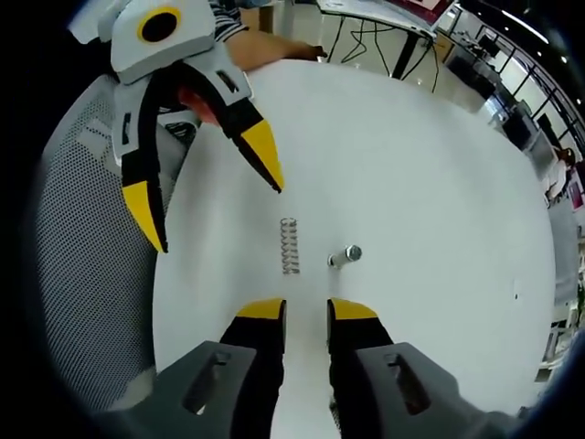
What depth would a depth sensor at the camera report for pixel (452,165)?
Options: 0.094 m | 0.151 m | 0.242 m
0.242 m
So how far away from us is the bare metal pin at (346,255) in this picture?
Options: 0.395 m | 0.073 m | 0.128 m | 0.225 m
0.128 m
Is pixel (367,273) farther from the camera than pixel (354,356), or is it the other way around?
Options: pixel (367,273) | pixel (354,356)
pixel (367,273)
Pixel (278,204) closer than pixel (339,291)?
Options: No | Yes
No
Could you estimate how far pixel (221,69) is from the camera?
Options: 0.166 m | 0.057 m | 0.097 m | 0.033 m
0.097 m
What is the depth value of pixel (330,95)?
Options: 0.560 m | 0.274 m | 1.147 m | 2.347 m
0.274 m
